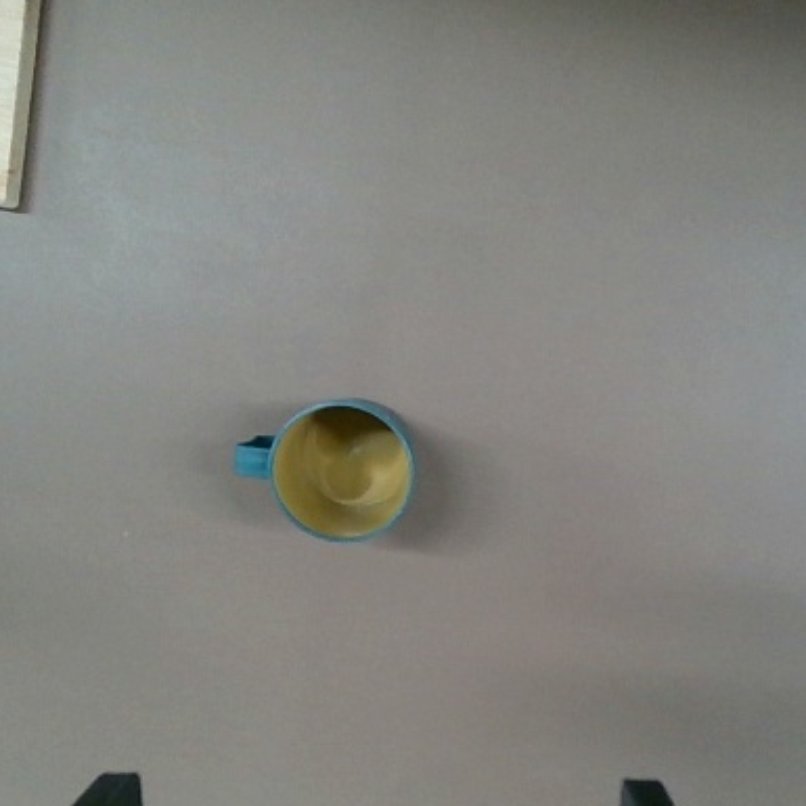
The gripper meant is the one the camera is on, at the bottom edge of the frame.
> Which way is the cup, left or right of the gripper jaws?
Left.
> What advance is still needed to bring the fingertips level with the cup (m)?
~0.401 m.
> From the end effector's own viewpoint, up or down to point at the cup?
Up.
